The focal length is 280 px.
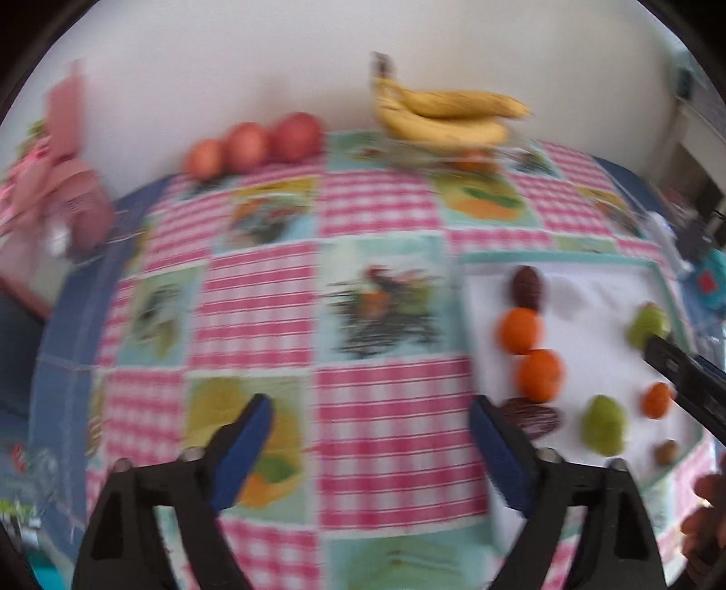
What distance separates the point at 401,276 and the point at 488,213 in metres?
0.126

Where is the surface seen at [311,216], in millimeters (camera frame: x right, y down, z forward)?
(-60, -109, 278)

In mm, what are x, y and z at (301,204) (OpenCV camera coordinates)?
(-75, -129, 288)

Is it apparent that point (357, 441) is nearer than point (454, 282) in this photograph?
Yes

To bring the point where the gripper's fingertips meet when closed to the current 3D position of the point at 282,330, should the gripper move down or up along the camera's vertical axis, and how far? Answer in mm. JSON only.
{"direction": "up", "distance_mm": 25}

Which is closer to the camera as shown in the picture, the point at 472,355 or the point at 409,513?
the point at 409,513

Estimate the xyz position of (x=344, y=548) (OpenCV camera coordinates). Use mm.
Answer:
(-17, 161, 147)

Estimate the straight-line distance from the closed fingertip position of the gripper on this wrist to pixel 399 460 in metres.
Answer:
0.082

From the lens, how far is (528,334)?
0.588 feet

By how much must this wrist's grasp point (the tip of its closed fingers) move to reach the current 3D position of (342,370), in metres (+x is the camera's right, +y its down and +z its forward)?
(-0.019, 0.004, 0.078)

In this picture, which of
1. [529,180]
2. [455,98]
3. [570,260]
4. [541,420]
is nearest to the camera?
[541,420]

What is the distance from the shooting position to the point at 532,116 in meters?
0.327

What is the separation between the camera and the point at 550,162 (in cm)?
32.9

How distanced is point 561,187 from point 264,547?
53.1 cm

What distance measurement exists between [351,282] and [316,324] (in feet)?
0.159

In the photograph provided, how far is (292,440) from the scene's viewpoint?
0.186 m

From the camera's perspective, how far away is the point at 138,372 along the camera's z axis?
0.214 m

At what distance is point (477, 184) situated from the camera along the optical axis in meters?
0.292

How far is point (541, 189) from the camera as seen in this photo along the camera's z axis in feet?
0.955

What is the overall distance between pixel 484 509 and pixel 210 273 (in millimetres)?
330

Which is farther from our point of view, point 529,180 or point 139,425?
point 529,180

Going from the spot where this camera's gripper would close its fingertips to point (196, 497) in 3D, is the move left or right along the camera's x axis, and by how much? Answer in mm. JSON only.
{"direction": "left", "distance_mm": 45}

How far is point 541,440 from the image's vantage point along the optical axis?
0.168 m

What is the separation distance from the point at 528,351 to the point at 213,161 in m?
0.459

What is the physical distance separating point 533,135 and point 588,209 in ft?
0.675

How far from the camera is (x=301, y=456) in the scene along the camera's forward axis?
0.181 meters

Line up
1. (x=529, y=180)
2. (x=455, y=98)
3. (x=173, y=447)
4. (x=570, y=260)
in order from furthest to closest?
1. (x=529, y=180)
2. (x=455, y=98)
3. (x=570, y=260)
4. (x=173, y=447)
